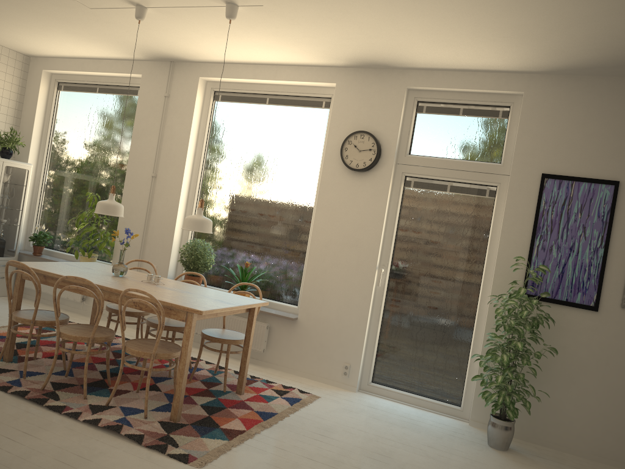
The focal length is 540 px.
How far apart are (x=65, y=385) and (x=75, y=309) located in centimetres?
256

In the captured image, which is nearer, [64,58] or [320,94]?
[320,94]

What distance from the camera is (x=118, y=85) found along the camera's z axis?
633 centimetres

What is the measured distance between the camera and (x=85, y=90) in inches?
257

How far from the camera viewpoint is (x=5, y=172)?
6.13 m

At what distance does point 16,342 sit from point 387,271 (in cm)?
327

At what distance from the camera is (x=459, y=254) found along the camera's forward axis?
15.2 ft

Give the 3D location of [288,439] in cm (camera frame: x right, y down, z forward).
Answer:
(-16, 136, 352)

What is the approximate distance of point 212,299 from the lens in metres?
3.91

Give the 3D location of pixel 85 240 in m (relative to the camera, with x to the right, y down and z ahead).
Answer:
(-2.47, 0.11, 5.90)

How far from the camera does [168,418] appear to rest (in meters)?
3.50

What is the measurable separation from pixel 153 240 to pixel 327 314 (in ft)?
6.96

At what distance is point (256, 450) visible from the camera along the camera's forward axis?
328 cm

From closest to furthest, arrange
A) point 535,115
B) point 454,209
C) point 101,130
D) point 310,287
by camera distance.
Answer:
point 535,115 → point 454,209 → point 310,287 → point 101,130

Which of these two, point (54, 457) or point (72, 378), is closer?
point (54, 457)

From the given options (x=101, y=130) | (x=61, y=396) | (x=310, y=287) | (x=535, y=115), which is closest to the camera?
(x=61, y=396)

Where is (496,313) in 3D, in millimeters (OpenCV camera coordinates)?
(1329, 600, 3909)

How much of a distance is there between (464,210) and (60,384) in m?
3.42

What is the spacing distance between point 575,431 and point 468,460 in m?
1.04

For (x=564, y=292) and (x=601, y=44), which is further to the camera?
(x=564, y=292)

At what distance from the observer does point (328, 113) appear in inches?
207

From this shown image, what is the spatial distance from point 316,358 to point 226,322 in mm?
958

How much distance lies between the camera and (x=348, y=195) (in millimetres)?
4944
